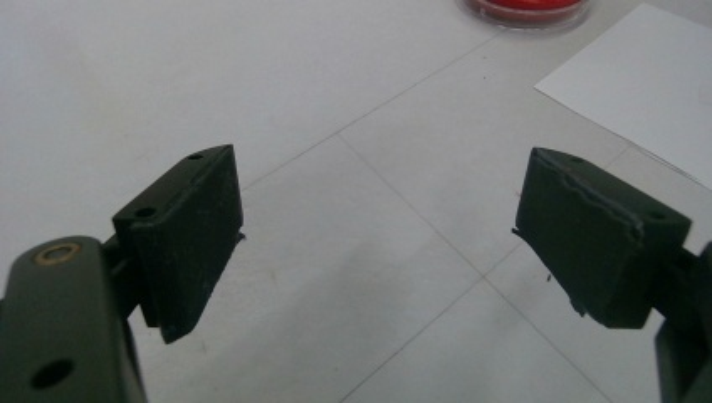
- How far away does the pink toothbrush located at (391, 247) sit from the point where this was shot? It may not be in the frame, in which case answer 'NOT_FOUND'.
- NOT_FOUND
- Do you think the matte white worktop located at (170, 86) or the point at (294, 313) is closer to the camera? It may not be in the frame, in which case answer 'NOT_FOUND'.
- The point at (294, 313).
